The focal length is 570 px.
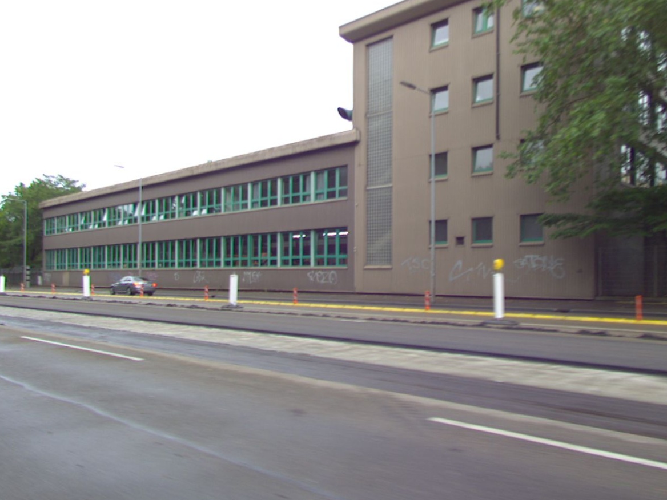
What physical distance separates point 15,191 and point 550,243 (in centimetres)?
7276

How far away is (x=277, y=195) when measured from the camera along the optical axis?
4184cm

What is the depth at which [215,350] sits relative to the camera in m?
11.5

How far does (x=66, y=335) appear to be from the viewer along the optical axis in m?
15.0

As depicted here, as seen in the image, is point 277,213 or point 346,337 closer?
point 346,337

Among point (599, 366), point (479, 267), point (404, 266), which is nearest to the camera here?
point (599, 366)

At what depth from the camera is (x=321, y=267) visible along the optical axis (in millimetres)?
37979

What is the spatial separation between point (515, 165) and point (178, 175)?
33.6 m

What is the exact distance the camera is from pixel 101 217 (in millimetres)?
63160

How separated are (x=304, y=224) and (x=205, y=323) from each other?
2315 cm

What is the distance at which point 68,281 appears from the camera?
225ft

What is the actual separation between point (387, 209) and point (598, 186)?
14651mm

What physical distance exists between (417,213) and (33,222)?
2402 inches

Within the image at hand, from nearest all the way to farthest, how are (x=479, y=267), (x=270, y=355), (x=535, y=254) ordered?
(x=270, y=355)
(x=535, y=254)
(x=479, y=267)

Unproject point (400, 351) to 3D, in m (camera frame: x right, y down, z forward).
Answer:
(1.26, 1.86, 10.60)

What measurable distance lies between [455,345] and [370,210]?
25.1 meters

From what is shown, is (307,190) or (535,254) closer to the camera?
(535,254)

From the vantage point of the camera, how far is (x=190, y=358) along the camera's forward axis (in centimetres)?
1053

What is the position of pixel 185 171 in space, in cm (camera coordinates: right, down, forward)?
(-1276, -662, 5084)

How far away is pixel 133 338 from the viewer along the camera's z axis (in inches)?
552

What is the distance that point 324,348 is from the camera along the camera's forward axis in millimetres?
11369

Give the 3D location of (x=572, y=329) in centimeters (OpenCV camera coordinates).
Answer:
(564, 182, 1302)

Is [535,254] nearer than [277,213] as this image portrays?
Yes
